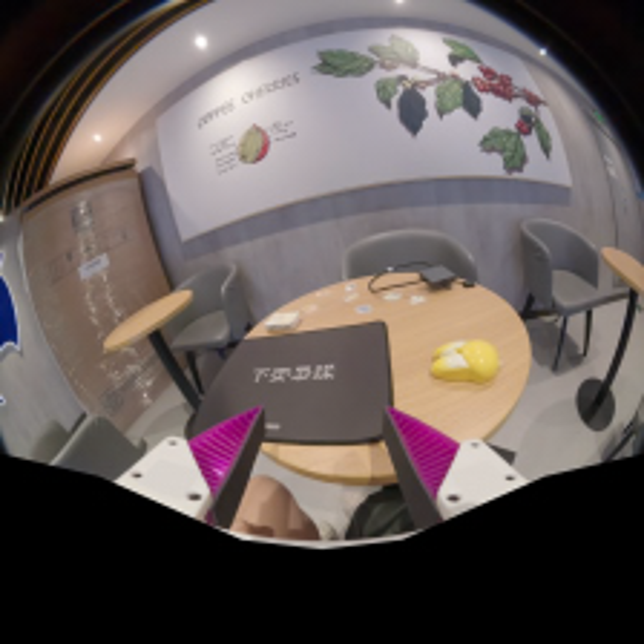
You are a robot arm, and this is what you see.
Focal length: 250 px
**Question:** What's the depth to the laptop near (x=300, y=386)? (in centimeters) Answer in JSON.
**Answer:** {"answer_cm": 35.1}

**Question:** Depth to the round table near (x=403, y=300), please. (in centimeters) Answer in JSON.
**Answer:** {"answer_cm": 51.8}

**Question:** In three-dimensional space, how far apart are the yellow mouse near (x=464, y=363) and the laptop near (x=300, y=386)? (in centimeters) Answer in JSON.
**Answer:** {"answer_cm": 22.5}

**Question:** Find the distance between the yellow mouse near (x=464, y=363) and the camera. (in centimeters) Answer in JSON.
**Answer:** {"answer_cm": 27.2}

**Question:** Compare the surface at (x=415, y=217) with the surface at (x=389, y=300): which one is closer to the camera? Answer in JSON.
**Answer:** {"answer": "surface at (x=389, y=300)"}

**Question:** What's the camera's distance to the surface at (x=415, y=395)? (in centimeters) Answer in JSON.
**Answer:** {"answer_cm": 28.9}

